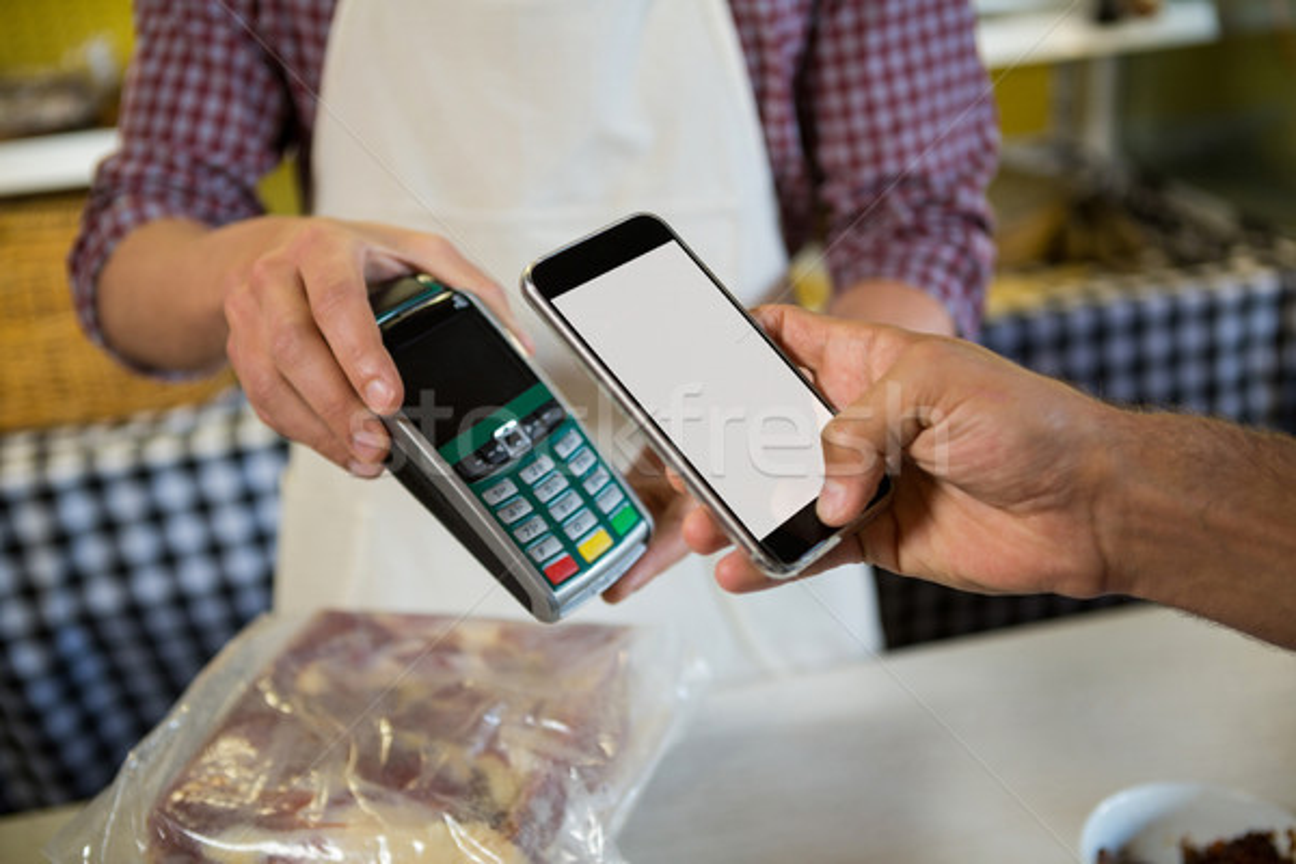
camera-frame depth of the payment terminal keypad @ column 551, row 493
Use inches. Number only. 23.0
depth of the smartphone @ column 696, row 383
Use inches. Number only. 22.8
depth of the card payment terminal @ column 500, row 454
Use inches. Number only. 22.6
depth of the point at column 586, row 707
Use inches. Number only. 22.5
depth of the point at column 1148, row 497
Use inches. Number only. 20.6
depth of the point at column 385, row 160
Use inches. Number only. 27.2
